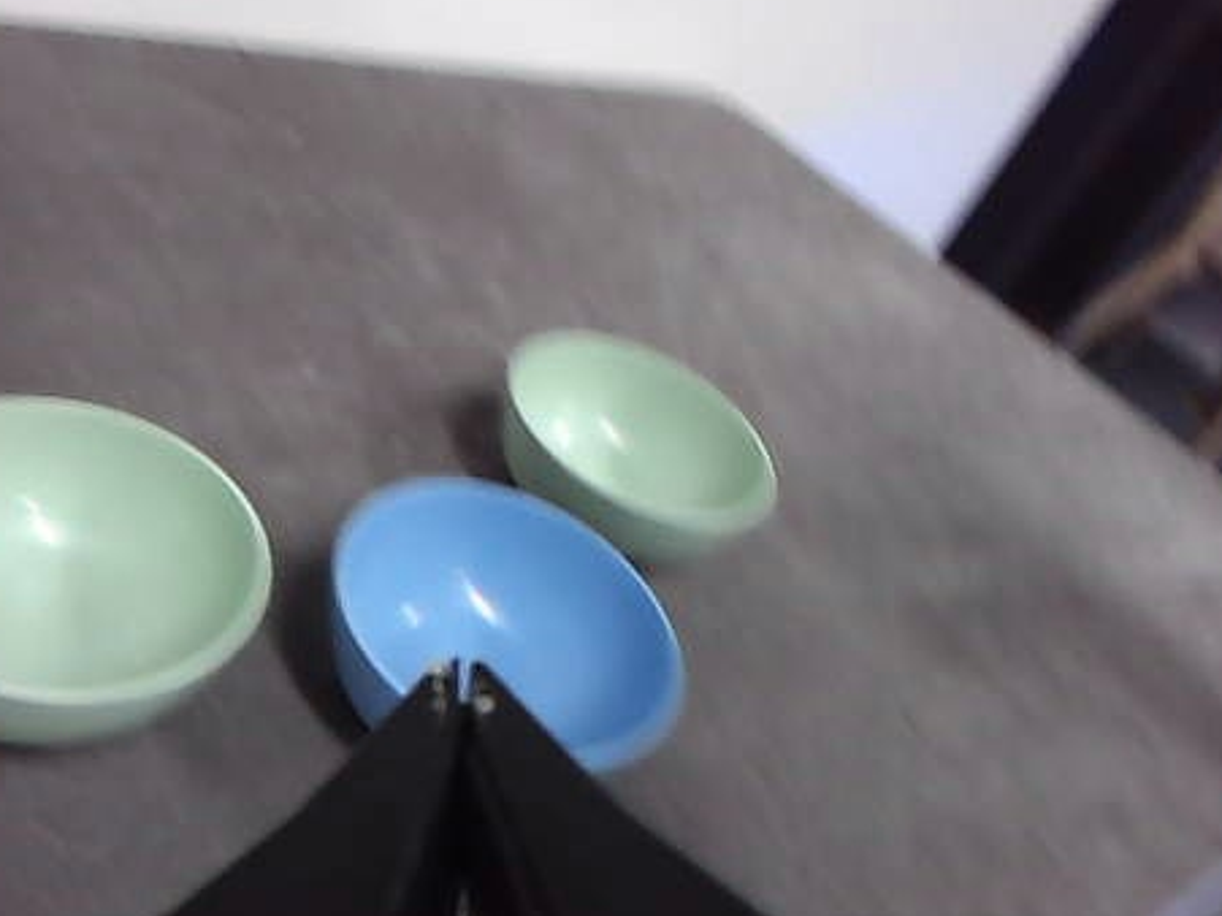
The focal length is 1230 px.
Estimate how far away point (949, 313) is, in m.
1.013
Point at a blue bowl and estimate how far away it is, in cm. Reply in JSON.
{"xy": [467, 570], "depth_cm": 51.4}
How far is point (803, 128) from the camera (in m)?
1.337
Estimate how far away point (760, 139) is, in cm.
118.6
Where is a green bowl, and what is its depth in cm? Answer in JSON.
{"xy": [621, 434], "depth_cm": 65.2}
